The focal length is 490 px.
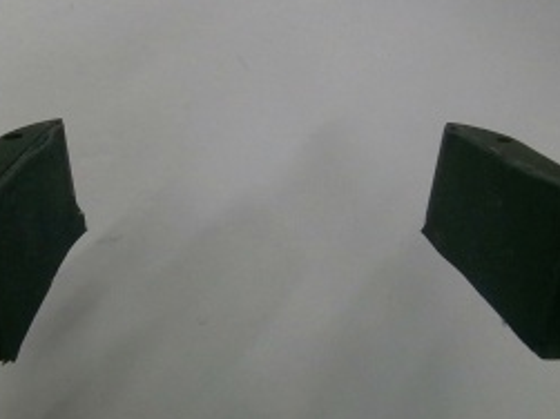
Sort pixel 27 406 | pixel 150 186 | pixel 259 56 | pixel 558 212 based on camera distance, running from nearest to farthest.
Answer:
pixel 558 212 < pixel 27 406 < pixel 150 186 < pixel 259 56

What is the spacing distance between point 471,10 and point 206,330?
146 millimetres

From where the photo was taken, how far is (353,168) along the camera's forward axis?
0.143 metres

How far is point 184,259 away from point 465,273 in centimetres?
6.4

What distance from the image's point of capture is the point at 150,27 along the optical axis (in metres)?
0.145

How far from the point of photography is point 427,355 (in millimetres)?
127

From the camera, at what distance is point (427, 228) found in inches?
4.48

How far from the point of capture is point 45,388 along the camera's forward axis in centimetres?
10.3

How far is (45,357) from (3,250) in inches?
1.80

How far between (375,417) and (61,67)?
125 millimetres

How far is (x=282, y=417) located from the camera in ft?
0.373

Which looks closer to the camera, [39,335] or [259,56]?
[39,335]

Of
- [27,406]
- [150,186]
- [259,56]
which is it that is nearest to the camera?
[27,406]

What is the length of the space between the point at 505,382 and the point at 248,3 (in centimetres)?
13.2

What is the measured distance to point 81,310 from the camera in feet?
0.365

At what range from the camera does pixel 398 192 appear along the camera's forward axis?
0.469 feet

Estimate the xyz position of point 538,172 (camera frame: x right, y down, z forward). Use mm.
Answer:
(41, -6, 82)

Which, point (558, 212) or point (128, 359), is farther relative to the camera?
point (128, 359)

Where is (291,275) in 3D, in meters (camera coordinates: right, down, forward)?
(0.002, 0.017, 0.127)

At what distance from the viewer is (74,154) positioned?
125 mm

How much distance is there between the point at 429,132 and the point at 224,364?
0.093 metres

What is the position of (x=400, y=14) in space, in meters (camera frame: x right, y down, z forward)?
(0.041, -0.067, 0.169)
